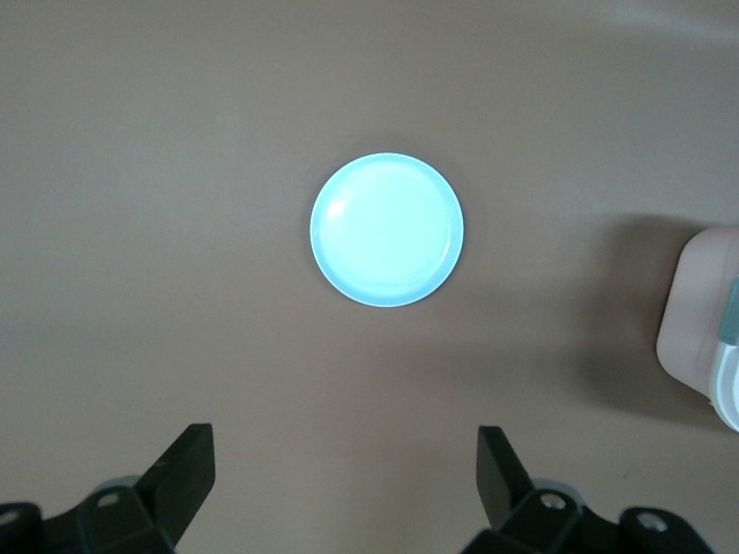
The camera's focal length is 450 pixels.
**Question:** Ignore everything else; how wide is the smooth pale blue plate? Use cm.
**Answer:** approx. 18.4 centimeters

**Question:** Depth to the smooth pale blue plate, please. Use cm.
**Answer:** approx. 55.2 centimeters

